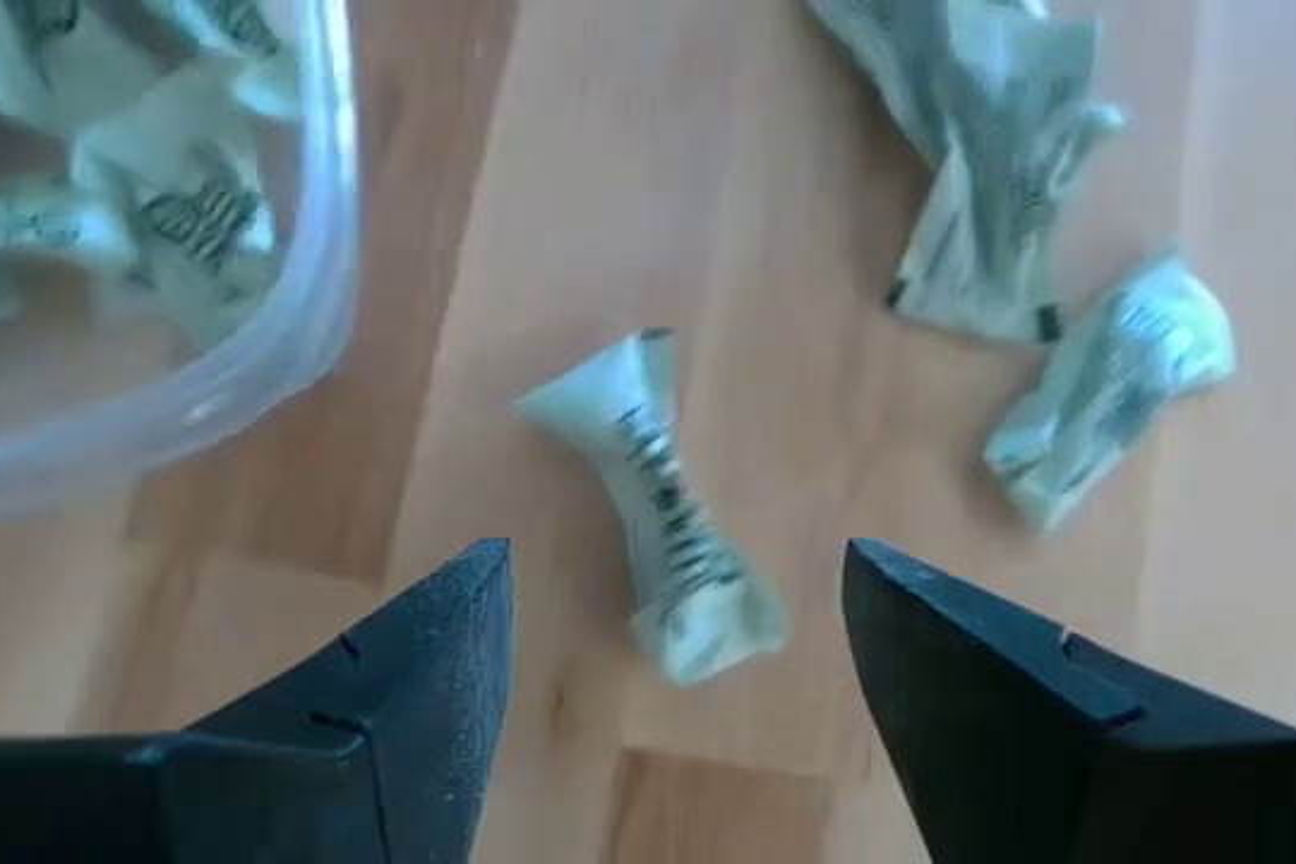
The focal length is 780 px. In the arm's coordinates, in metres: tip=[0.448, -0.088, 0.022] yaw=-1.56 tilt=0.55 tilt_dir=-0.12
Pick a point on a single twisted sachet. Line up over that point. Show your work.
Single twisted sachet: at (661, 529)
Going straight down, the gripper lands at: (666, 568)
Gap right in the image: about -0.001 m
Gap up in the image: about 0.006 m
Image right, in the arm's axes = (cos(yaw), sin(yaw)) = (cos(-1.56), sin(-1.56)) = (0.011, -1.000)
Image up, in the arm's axes = (-sin(yaw), cos(yaw)) = (1.000, 0.011)
Move = gap right * image right + gap up * image up = -0.001 * (0.011, -1.000) + 0.006 * (1.000, 0.011) = (0.006, 0.001) m
New position = tip + move = (0.448, -0.088) + (0.006, 0.001) = (0.454, -0.087) m
Length of the move = sqrt(0.006^2 + 0.001^2) = 0.006 m
Lined up already (within 0.02 m)? 0.006 < 0.02, so yes
